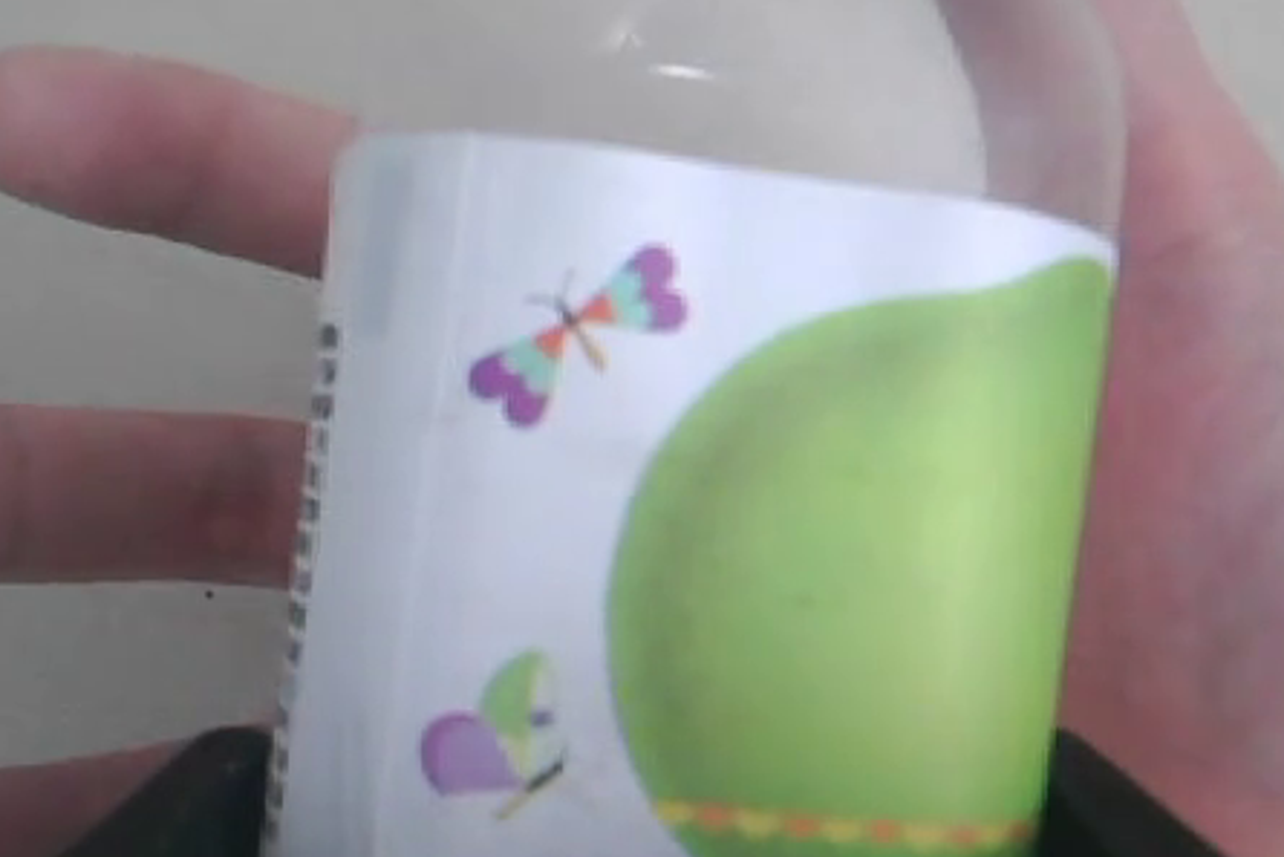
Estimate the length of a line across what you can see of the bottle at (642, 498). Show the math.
True size ≈ 5.1 cm
Edges: (311, 463), (1074, 545)
Apparent size = sqrt((1074 - 311)^2 + (545 - 463)^2) = 767 px
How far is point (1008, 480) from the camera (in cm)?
8.9
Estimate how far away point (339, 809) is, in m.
0.09
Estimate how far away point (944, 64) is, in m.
0.10
